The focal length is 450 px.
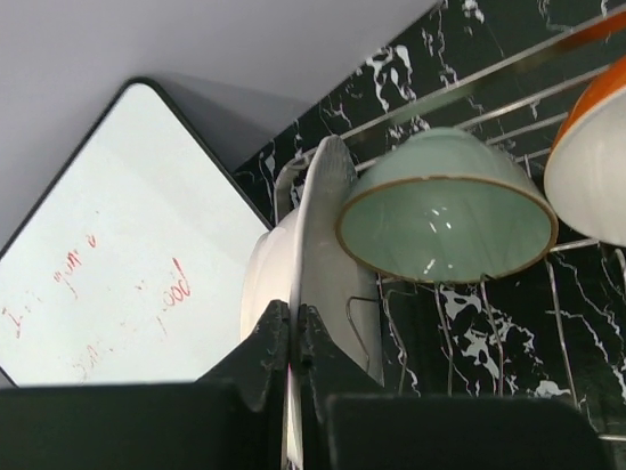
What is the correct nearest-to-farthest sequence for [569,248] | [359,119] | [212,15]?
[569,248], [212,15], [359,119]

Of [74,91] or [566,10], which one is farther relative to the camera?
[74,91]

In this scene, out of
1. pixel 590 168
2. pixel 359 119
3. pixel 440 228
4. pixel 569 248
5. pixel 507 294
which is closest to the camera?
pixel 590 168

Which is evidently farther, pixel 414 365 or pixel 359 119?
pixel 359 119

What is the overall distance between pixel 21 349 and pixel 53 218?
0.187m

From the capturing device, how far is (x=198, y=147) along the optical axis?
0.364 metres

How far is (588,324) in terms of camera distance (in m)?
0.277

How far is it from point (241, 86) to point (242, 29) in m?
0.063

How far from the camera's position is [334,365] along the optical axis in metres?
0.090

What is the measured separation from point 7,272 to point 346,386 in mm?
523

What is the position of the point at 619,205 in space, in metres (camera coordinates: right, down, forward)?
(0.146, -0.014, 0.213)

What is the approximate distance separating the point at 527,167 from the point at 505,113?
46mm

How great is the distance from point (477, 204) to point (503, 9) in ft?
0.595

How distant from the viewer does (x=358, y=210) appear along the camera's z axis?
0.217 m

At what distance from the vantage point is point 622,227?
218 mm

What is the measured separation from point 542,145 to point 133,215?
13.28 inches

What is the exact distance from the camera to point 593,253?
28.1 centimetres

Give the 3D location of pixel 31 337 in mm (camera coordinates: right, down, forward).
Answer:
(-322, 117, 493)

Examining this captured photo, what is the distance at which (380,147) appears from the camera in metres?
0.403

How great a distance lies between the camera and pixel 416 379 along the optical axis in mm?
348

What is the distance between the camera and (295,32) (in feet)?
1.225

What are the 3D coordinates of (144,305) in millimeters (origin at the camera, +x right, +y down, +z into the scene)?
(-165, 69, 428)

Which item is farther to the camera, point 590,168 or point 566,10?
point 566,10
